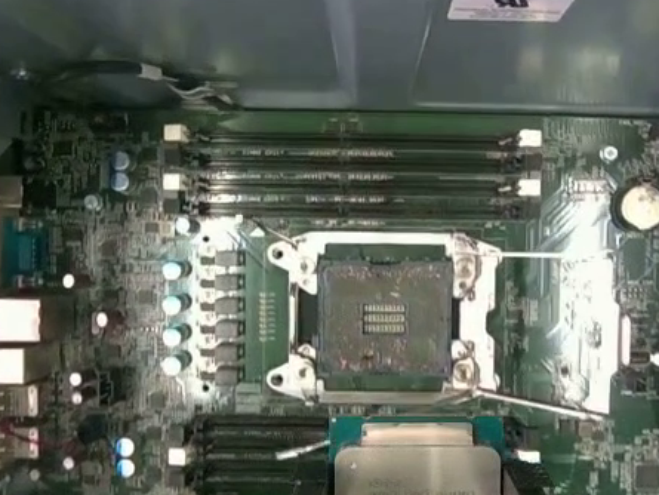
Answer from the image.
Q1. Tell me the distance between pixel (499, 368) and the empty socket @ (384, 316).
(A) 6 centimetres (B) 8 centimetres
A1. (A)

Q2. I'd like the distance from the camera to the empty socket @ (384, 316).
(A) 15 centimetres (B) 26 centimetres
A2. (B)

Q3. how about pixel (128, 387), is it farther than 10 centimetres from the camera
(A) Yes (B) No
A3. (A)

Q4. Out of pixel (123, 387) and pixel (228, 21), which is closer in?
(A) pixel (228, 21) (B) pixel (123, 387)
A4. (A)

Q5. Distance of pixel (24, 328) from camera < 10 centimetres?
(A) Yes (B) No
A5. (B)

